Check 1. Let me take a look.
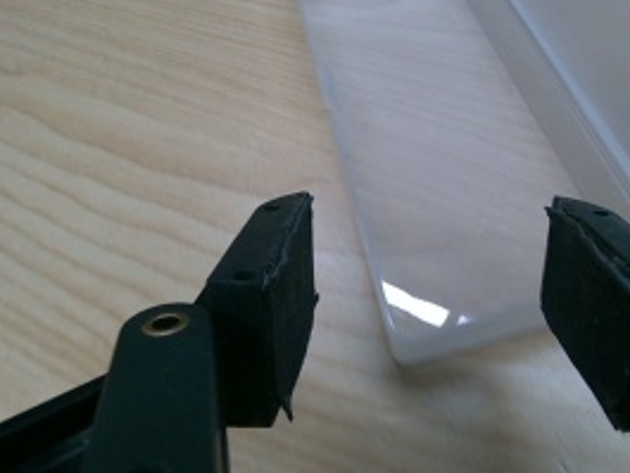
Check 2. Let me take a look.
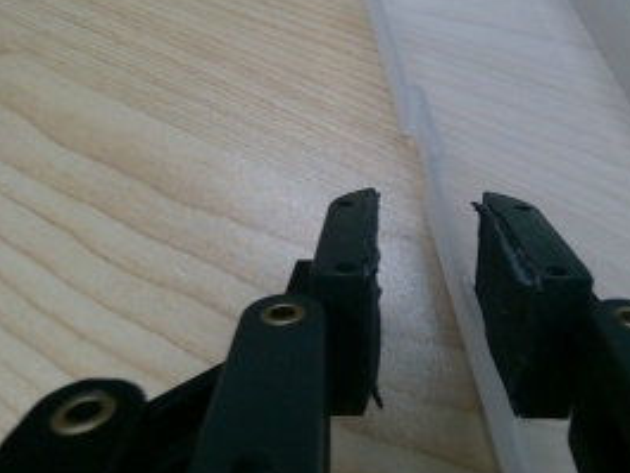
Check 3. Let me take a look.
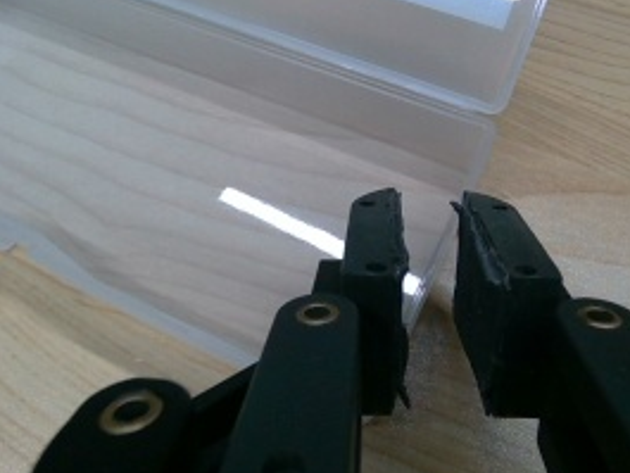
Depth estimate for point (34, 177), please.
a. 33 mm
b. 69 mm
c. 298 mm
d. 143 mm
d
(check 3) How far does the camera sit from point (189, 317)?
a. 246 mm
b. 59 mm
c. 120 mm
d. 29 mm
c
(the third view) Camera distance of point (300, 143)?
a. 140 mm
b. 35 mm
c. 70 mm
a
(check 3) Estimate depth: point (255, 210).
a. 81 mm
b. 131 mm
b
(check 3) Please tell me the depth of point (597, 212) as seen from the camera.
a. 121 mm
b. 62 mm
a
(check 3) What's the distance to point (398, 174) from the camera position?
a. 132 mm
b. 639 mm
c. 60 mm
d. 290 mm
a
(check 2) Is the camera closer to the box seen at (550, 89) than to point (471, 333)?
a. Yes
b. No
b
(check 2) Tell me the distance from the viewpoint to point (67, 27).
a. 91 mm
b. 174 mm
b
